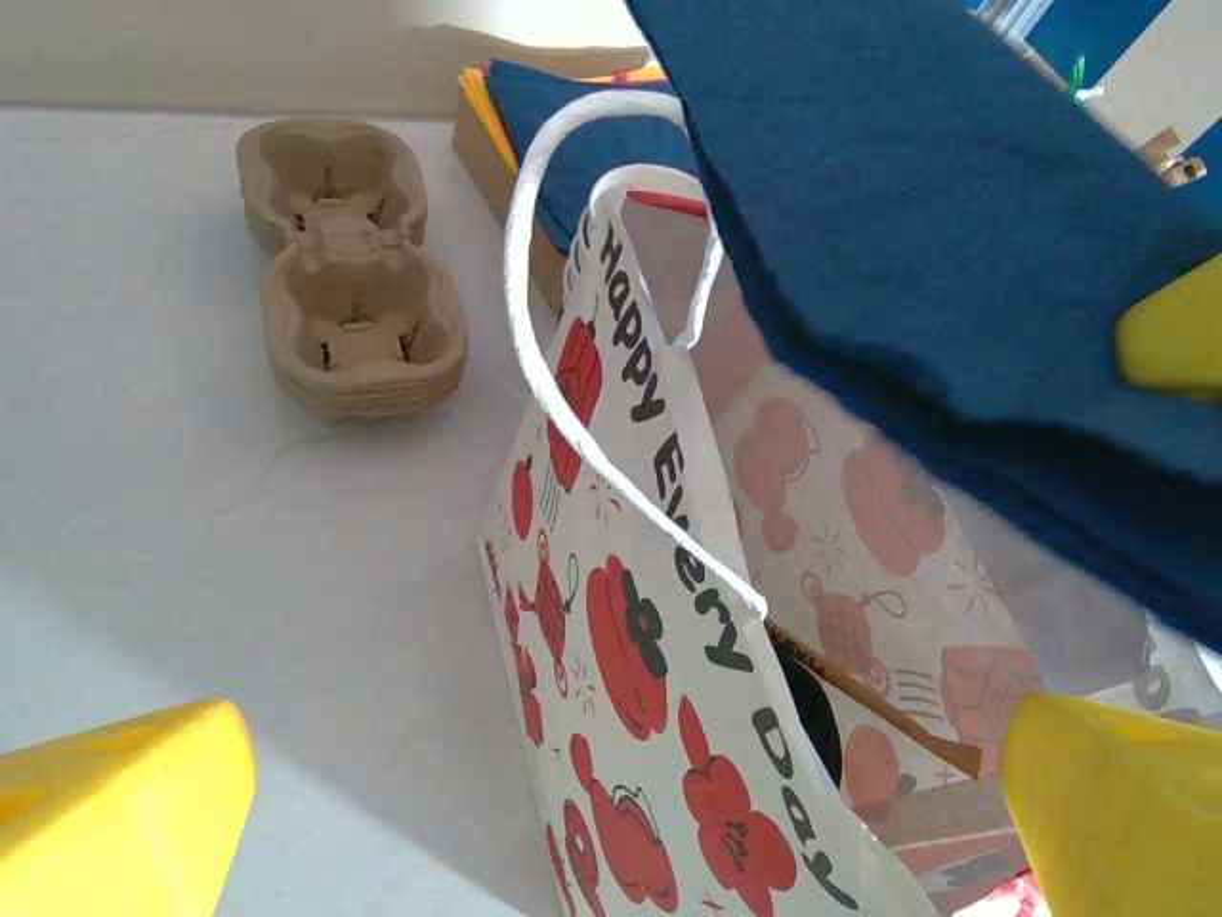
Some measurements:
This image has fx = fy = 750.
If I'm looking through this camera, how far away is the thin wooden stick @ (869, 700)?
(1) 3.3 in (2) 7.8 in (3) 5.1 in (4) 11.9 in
(4)
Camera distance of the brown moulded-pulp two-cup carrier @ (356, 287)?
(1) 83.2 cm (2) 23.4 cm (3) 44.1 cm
(3)
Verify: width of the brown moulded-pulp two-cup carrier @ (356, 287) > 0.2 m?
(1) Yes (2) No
(2)
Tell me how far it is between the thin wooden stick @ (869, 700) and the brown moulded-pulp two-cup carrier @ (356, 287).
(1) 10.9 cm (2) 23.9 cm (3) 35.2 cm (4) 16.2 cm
(3)
